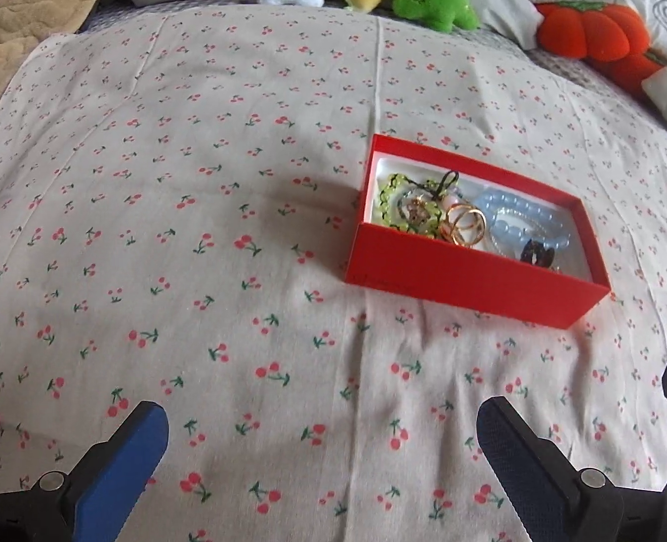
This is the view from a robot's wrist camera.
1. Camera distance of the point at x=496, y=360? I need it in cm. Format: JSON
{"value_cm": 21.3}
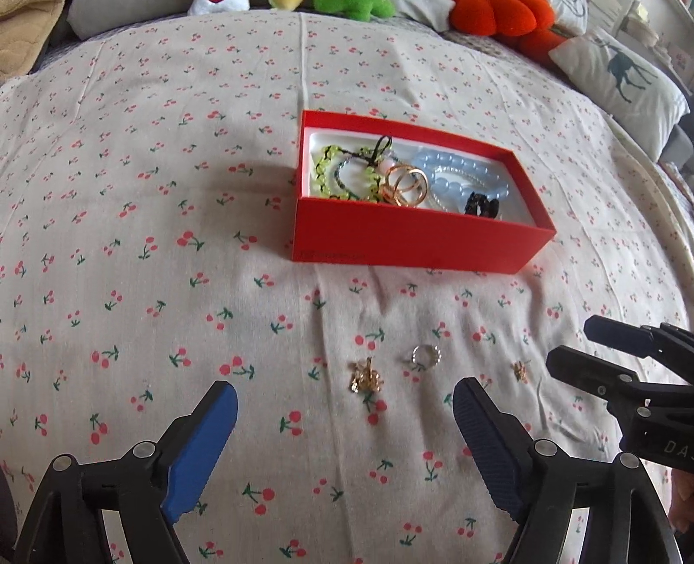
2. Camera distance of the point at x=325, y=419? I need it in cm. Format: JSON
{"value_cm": 15.5}
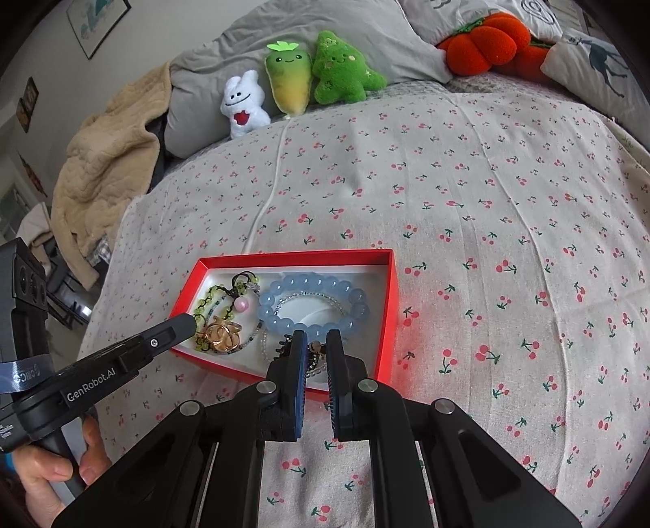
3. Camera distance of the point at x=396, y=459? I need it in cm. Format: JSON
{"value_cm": 4.6}
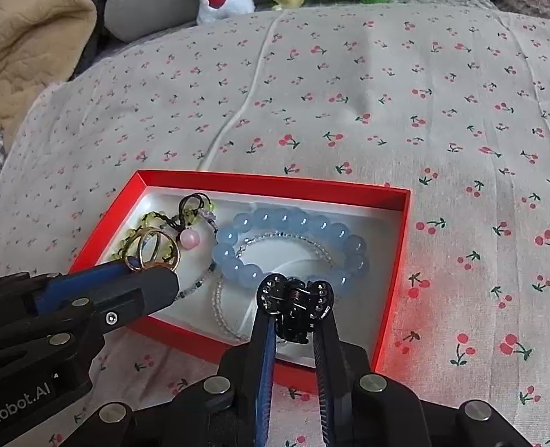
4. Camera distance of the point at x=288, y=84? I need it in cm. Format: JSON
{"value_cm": 33.8}
